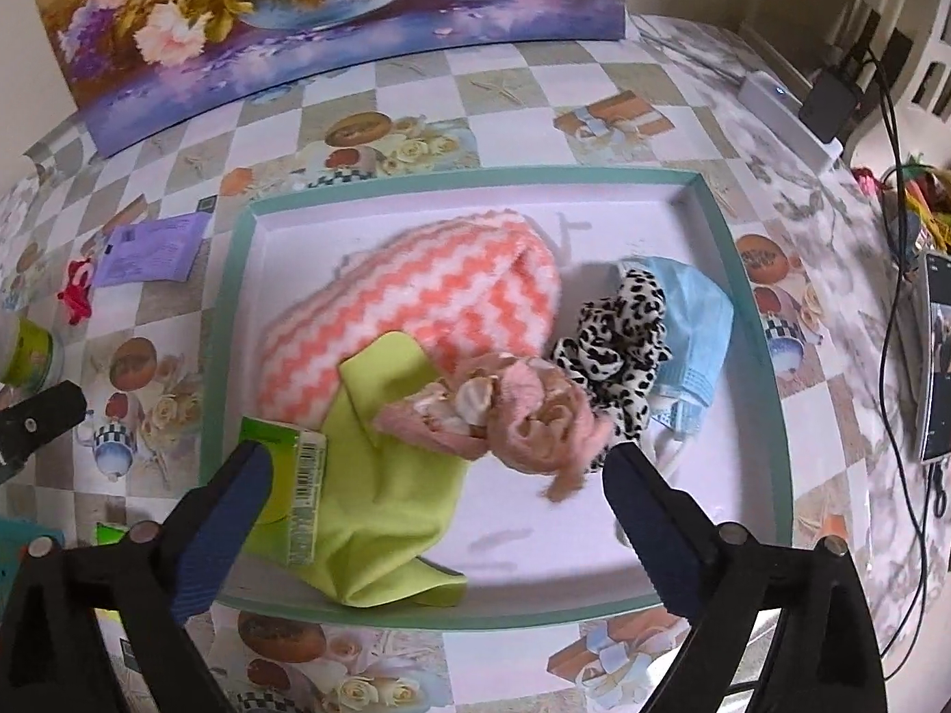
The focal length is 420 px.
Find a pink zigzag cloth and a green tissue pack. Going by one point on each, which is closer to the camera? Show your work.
Pink zigzag cloth: at (420, 307), depth: about 19.6 cm
Green tissue pack: at (297, 478), depth: about 16.4 cm
Comparison: 16.4 < 19.6
Closer: green tissue pack
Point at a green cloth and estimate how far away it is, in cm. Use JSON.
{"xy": [386, 499], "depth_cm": 16.5}
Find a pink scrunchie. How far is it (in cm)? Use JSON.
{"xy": [516, 410], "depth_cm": 13.8}
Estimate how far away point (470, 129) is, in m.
0.285
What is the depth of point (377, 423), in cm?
17.1
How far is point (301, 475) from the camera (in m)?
0.166
